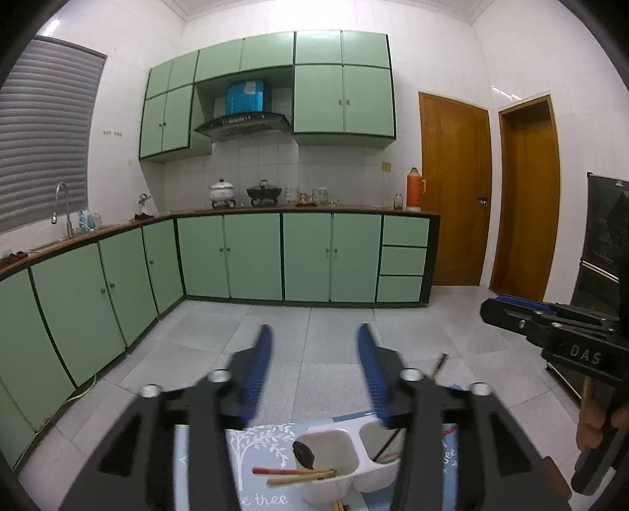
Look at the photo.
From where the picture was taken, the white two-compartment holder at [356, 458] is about 0.7 ft away.
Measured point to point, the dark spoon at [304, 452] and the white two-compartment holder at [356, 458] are 0.2 ft apart.
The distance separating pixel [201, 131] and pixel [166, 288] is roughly 4.4 ft.
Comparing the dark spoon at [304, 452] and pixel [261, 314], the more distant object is pixel [261, 314].
